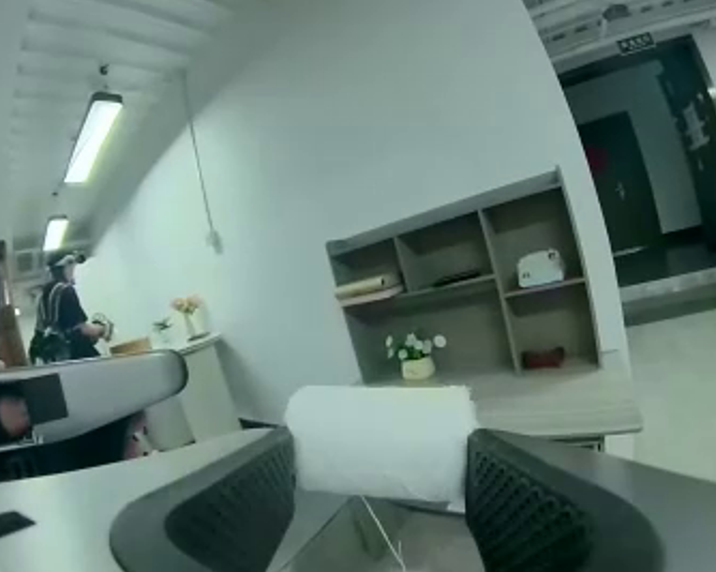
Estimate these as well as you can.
desk visible ... yes
